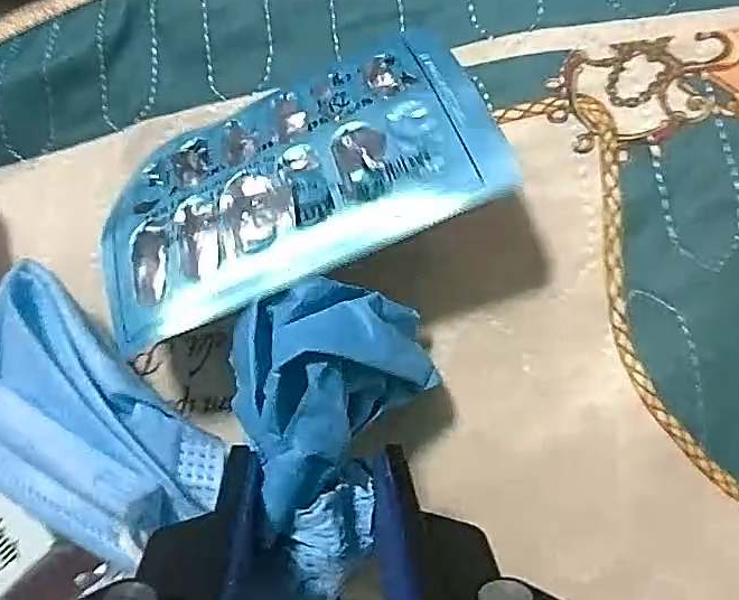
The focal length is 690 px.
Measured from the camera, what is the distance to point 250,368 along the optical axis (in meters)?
0.137

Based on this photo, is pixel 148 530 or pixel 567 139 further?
pixel 567 139

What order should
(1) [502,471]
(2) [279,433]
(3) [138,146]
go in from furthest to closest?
1. (3) [138,146]
2. (1) [502,471]
3. (2) [279,433]

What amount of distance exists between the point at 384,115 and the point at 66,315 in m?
0.089

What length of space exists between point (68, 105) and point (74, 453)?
0.372ft

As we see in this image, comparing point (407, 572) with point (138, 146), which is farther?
point (138, 146)

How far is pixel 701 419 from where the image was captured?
140 mm

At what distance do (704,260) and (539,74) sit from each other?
6.1 centimetres

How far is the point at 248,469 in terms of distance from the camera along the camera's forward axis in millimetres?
111

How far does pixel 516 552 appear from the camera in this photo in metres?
0.145

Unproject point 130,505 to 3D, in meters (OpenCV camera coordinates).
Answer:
(-0.051, 0.045, 0.138)

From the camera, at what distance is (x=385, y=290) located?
0.535 feet

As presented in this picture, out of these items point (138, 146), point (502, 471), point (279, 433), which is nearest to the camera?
point (279, 433)

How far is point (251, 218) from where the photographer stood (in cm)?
15.5

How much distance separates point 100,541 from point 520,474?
96 mm

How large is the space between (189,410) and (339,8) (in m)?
0.116

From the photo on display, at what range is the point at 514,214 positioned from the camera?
0.159 m

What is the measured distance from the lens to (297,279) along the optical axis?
0.145 metres

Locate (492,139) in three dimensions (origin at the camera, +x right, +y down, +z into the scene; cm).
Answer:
(2.7, -3.4, 14.4)

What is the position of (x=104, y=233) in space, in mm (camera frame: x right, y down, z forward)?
(-69, -18, 171)

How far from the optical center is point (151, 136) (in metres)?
0.188

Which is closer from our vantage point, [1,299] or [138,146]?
[1,299]
